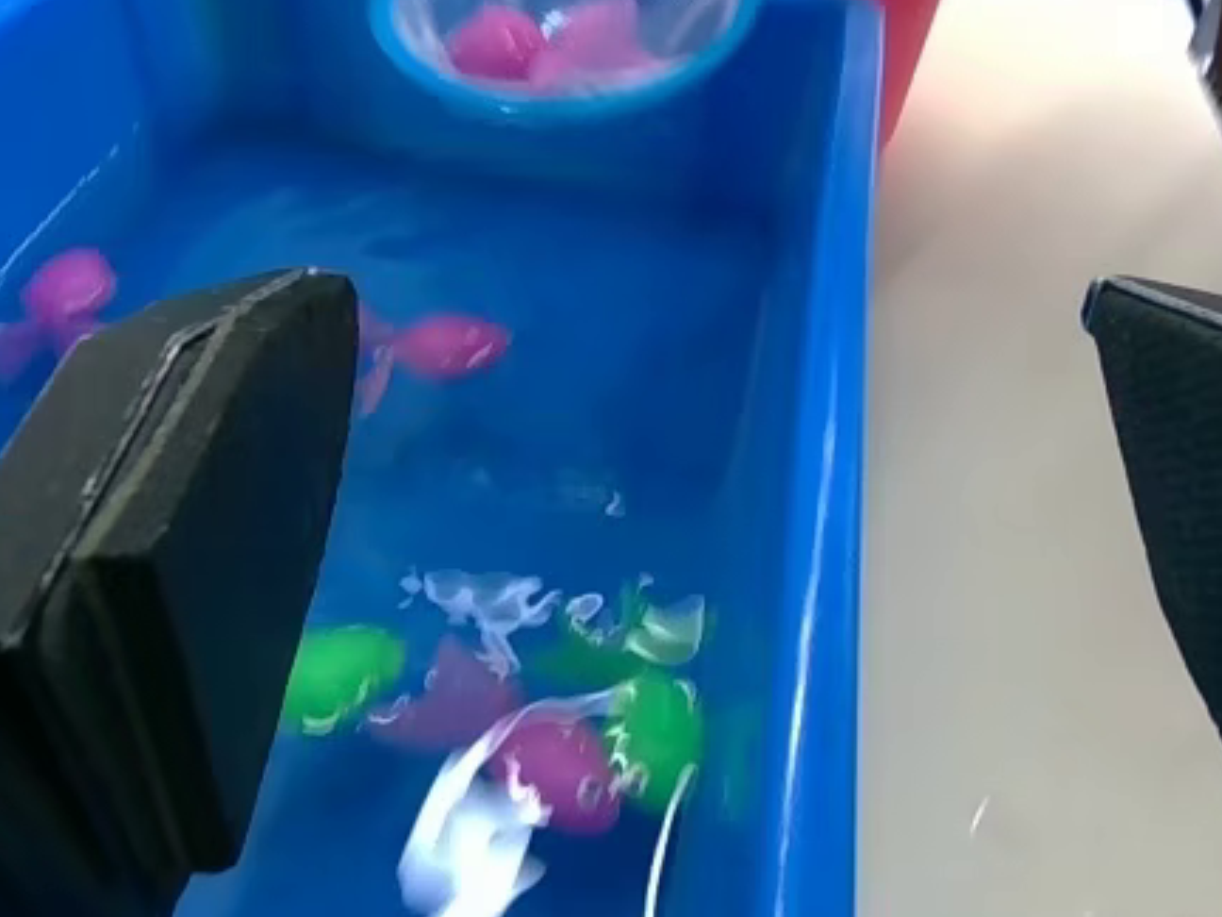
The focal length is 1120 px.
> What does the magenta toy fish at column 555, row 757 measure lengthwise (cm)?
2.0
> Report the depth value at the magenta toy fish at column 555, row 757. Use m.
0.168
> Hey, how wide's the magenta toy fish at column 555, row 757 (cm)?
1.3
